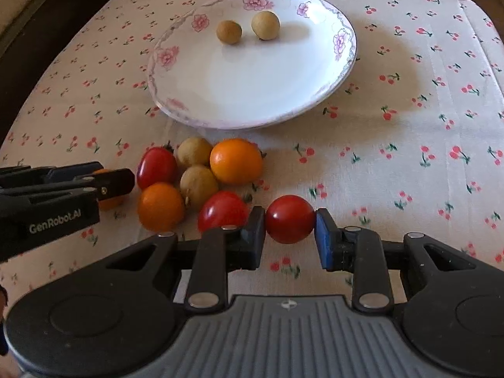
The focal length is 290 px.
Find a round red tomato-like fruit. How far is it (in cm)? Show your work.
Pixel: (290, 216)
Edge pixels: (271, 237), (307, 201)
Apparent size = sqrt((307 - 271)**2 + (237 - 201)**2) = 51 px
Real size ~ 2.4 cm
Distance from the camera = focal length * real size / apparent size = 290 * 2.4 / 51 = 13.6 cm
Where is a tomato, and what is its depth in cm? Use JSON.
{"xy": [159, 164], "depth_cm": 19.4}
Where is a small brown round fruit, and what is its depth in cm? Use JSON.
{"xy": [265, 25], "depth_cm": 26.0}
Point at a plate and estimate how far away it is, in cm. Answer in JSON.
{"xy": [206, 83], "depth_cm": 25.3}
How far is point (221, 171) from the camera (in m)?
0.19
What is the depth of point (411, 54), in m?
0.26
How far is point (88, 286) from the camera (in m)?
0.05
